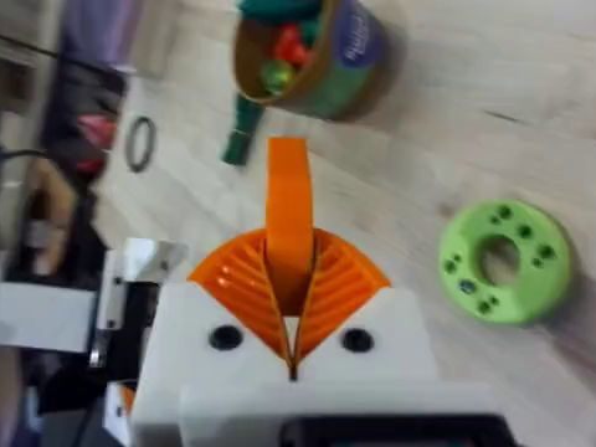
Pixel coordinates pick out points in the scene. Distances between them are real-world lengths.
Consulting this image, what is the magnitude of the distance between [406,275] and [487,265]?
7.3 centimetres

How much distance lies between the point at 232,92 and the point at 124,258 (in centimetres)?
33.1

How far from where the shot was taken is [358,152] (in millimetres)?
469

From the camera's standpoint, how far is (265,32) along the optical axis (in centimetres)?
48.2

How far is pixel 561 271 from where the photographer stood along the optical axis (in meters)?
0.304

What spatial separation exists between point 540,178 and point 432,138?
100 millimetres

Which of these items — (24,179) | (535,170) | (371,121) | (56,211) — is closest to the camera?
(535,170)

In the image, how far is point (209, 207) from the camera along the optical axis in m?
0.656

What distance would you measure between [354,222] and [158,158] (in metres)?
0.471

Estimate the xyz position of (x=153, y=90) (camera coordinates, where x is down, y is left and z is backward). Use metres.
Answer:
(-0.253, 0.274, -0.846)

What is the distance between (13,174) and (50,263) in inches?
31.33

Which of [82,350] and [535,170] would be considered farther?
[82,350]

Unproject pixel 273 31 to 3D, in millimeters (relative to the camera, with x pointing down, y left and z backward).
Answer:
(-208, 26, -487)

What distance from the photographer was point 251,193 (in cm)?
58.9

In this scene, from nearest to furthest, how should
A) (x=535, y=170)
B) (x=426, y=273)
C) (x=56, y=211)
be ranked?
(x=535, y=170) < (x=426, y=273) < (x=56, y=211)

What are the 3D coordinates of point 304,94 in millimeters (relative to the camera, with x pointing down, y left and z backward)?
(-116, -6, -409)

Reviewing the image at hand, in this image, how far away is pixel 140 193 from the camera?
2.727 feet

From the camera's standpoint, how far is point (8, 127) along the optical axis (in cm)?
207.8

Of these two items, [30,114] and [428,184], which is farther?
[30,114]

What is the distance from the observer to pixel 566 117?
0.332 meters

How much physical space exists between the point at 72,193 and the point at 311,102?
1.172 m

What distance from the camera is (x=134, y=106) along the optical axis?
0.902 m

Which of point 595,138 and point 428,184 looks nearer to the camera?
point 595,138
